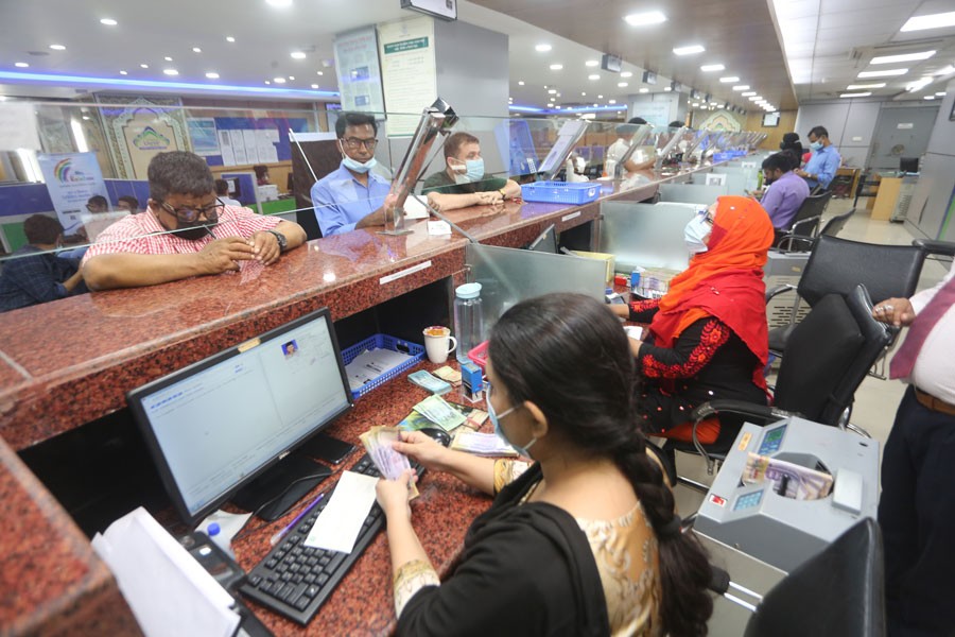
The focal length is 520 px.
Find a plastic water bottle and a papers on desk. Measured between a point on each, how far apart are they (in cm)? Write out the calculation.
Plastic water bottle: at (468, 320), depth ≈ 157.6 cm
Papers on desk: at (344, 514), depth ≈ 95.4 cm
Gap in the image plane ≈ 41.8 cm
Depth gap = 157.6 - 95.4 = 62.2 cm
Straight-line distance = sqrt(gap in the image plane^2 + depth gap^2) = sqrt(41.8^2 + 62.2^2) = 74.9 cm
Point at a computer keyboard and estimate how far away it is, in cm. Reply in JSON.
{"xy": [310, 566], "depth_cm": 85.7}
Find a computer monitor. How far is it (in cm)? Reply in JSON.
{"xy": [246, 419], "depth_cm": 95.8}
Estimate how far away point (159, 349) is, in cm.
84.0
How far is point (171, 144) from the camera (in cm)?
127.1
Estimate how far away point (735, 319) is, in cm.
148.7
